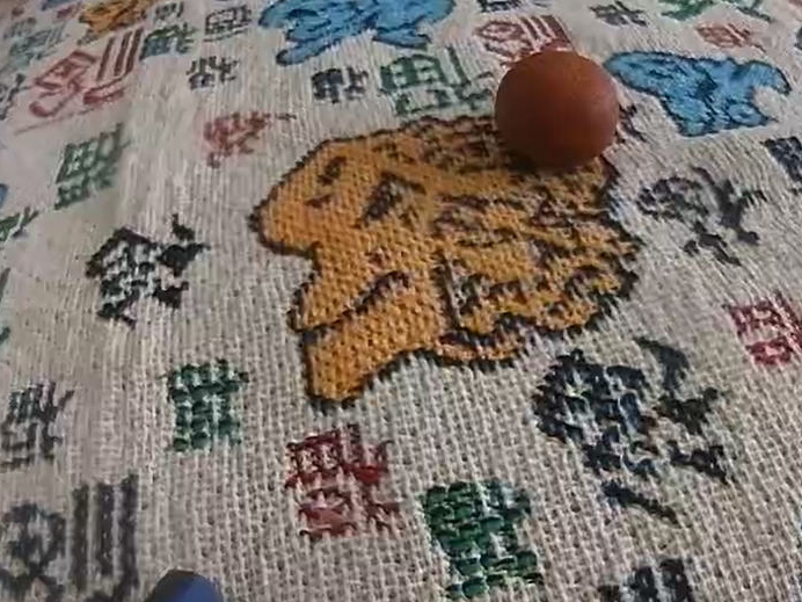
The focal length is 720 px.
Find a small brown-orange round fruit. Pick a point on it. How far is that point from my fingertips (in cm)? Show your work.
Where the fingertips would meet: pixel (505, 564), depth ≈ 13.1 cm
Small brown-orange round fruit: pixel (559, 104), depth ≈ 16.5 cm
Forward = object depth − fingertip depth = 16.5 − 13.1 = 3.4 cm
Right of the fingertips ≈ 1.3 cm
Down from the fingertips ≈ -10.1 cm
Straight-line distance = √(forward² + right² + down²) = √(3.4² + 1.3² + (-10.1)²) = 10.7 cm
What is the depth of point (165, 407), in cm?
13.6
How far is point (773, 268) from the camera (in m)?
0.158
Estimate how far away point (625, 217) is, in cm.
16.8
